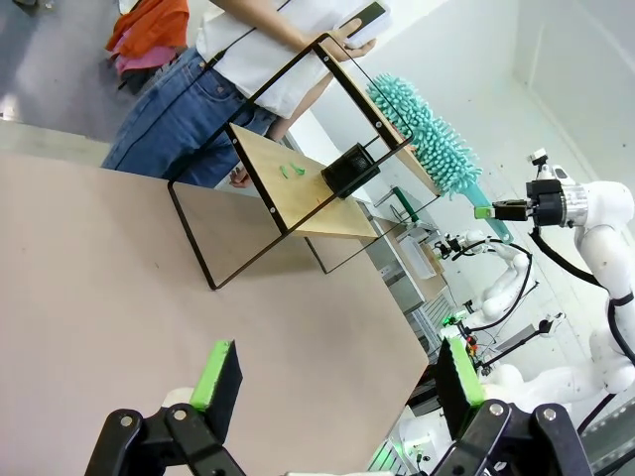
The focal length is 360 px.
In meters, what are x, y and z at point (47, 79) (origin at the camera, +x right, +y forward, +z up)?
(-1.731, 1.547, 1.105)

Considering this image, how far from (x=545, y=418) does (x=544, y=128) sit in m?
3.588

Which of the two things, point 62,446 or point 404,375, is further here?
point 404,375

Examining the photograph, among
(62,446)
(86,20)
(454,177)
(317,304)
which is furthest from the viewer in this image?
(86,20)

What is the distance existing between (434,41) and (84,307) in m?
2.399

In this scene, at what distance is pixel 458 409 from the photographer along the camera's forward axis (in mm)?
105

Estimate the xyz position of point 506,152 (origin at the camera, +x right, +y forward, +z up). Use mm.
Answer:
(1729, 3012, 997)

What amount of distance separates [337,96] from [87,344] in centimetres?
179.8

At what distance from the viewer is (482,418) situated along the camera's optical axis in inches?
3.42

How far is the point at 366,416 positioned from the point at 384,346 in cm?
29.8

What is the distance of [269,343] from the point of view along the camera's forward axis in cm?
57.8

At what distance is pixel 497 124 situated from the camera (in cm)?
305.0

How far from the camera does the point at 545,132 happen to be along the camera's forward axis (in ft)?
9.130

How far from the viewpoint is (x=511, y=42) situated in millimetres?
2341

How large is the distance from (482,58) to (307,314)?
107.65 inches

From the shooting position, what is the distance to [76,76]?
1.808 m

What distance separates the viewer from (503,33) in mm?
2188

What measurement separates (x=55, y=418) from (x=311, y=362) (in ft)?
1.498

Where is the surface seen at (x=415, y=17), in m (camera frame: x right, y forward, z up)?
(0.521, 1.699, 1.380)

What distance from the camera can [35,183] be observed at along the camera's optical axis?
1.178 feet

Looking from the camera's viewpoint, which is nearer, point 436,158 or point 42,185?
point 42,185

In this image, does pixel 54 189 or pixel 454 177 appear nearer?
pixel 54 189

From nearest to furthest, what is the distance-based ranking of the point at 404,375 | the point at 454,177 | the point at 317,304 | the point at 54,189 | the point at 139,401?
the point at 139,401, the point at 54,189, the point at 454,177, the point at 317,304, the point at 404,375
